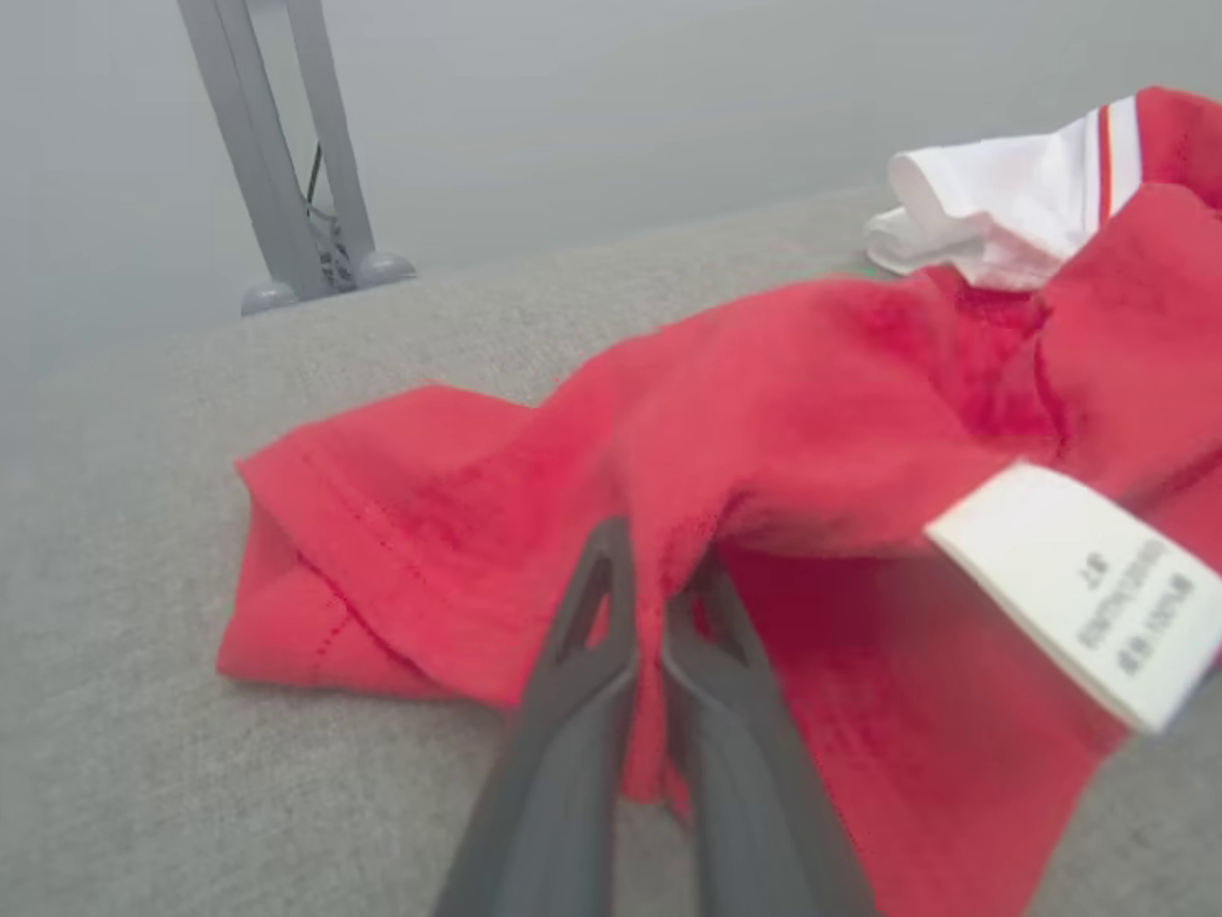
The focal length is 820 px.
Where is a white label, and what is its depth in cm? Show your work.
Location: (1122, 607)
Opposite edges: (972, 493), (1203, 672)
Apparent size = √((1203 − 972)² + (672 − 493)²) = 292 px
Real size ≈ 3.3 cm
Depth = focal length × real size ÷ apparent size = 820 × 3.3 ÷ 292 = 9.3 cm
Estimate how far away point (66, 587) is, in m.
0.166
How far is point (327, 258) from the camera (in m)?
0.525
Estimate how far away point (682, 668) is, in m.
0.078
